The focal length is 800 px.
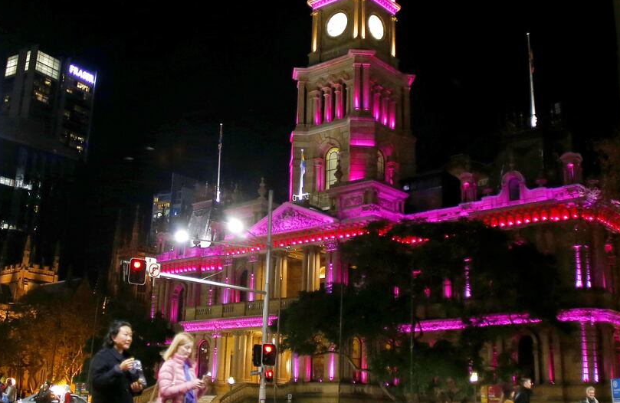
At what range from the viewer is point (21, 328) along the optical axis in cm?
7727

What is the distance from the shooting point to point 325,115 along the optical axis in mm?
72916

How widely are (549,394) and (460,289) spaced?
9504 mm

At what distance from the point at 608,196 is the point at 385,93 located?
40.6 metres

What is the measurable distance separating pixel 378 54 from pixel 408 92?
16.4 feet

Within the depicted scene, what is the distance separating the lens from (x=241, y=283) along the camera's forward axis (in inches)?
2762

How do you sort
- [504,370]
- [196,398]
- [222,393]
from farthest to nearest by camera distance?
[222,393] > [504,370] > [196,398]

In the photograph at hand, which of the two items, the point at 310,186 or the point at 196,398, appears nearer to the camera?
the point at 196,398

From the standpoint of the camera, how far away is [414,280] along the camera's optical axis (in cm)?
4863

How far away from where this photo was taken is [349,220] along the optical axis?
6243 cm

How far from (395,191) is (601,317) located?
19.9 m

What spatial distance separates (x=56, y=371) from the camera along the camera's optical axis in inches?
3097

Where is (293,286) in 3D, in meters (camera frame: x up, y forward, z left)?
(-7.27, 69.19, 1.35)

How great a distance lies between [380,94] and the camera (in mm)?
71796

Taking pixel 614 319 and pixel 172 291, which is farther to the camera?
pixel 172 291

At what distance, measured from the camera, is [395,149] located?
234ft

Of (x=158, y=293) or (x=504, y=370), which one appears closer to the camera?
(x=504, y=370)

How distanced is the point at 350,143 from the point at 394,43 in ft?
43.7

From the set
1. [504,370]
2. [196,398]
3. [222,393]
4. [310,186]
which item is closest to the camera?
[196,398]

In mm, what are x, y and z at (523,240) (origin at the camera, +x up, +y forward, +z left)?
(-2743, 54694, -14876)

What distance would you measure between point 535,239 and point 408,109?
901 inches

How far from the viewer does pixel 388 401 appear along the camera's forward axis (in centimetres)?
5389

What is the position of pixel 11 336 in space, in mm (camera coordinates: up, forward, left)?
(-12583, 78170, 27797)
